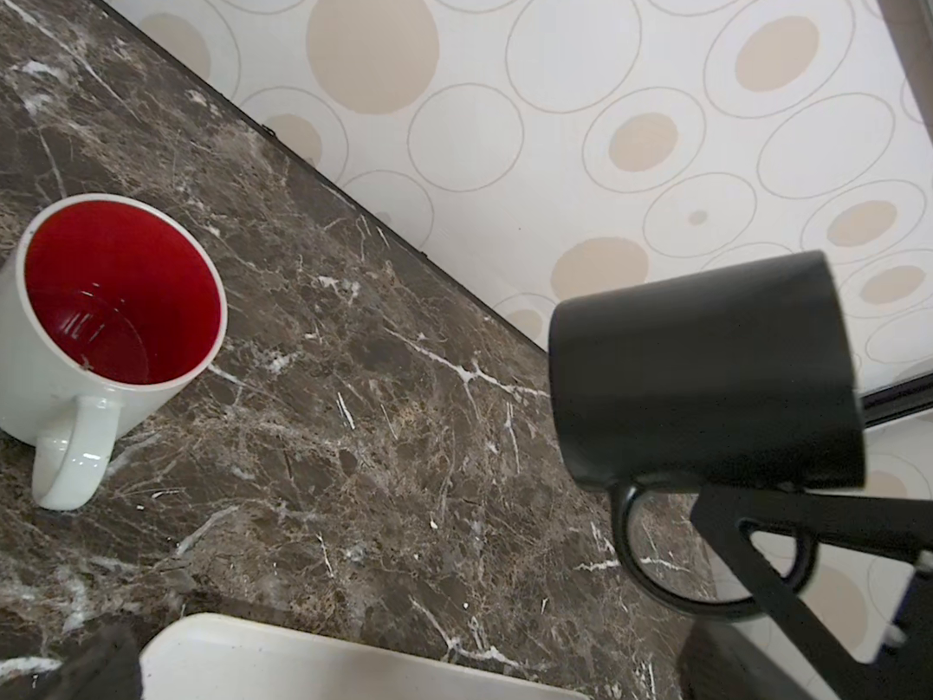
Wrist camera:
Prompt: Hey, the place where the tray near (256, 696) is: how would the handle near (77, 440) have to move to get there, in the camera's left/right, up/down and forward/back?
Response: right 4.8 cm, down 13.0 cm, forward 7.0 cm

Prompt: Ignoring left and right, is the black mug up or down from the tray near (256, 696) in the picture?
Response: up

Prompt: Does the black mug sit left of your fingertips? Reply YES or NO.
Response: NO

